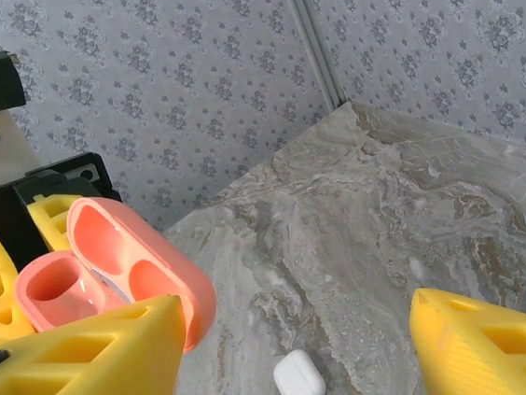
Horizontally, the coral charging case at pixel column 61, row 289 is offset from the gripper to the left.
